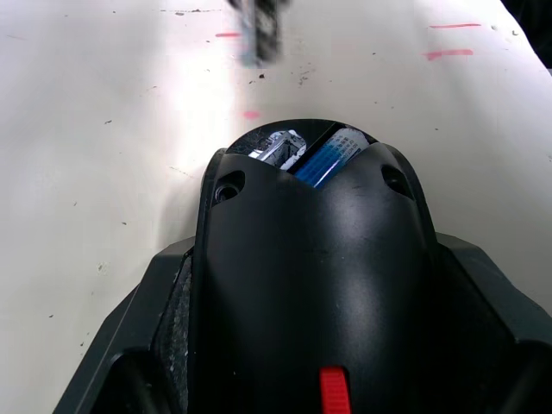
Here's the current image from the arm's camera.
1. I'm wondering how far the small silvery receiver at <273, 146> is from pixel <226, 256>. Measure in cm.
3.7 cm
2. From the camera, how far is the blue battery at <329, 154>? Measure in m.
0.092 m
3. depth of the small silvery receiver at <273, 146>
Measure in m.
0.096 m
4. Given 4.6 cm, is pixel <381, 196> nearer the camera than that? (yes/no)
No
